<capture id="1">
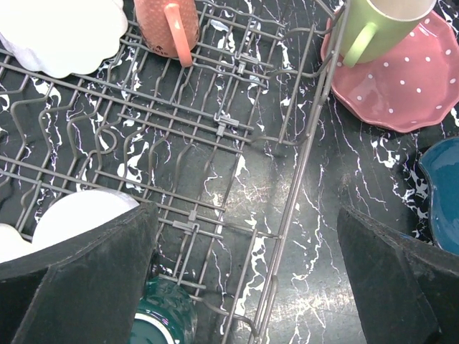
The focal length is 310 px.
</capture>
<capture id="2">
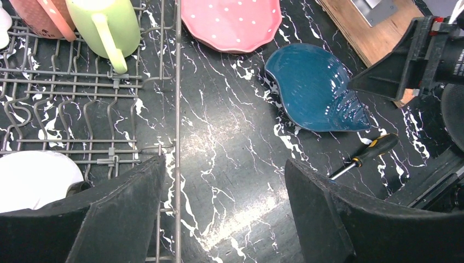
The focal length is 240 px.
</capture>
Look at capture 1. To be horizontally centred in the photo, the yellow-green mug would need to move left.
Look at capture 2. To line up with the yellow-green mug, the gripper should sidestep left.
